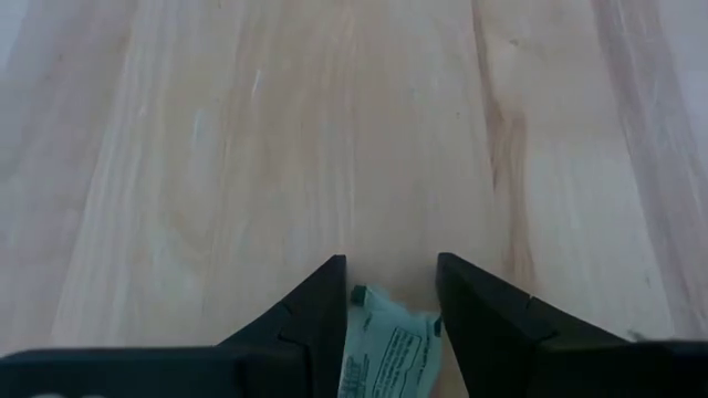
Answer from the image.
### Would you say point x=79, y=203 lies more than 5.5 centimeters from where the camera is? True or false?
True.

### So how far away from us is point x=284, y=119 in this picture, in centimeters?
Roughly 12.3 centimeters.

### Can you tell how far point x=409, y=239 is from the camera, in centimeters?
Roughly 10.9 centimeters.

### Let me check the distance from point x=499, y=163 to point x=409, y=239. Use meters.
Roughly 0.039 meters.

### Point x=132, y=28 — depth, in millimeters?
Roughly 137 millimeters.

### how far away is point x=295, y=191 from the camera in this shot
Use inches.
Roughly 4.5 inches.

